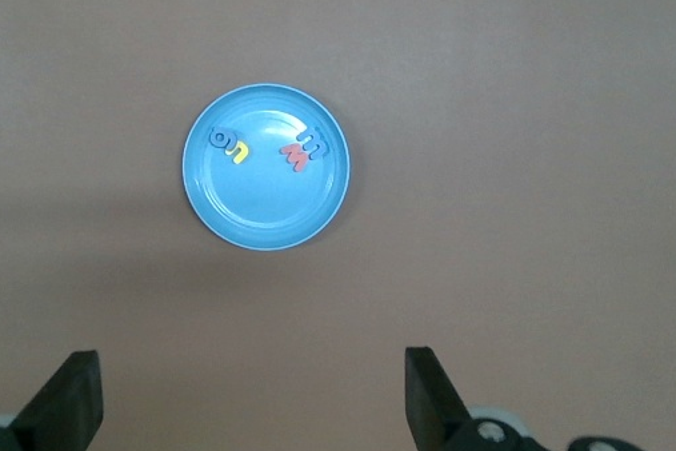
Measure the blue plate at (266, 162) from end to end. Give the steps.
Actual size ≈ 19.6 cm
Edge pixels: (266, 84), (266, 250)
Size in pixels = 250 - 84 = 166 px
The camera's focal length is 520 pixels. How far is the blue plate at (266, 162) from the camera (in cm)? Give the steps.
Distance = focal length × actual size / size in pixels = 520 × 19.6 / 166 = 61.4 cm
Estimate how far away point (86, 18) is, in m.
0.618
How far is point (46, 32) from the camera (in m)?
0.619
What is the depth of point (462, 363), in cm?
64.9
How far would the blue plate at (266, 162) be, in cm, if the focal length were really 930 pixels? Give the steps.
Distance = focal length × actual size / size in pixels = 930 × 19.6 / 166 = 109.8 cm
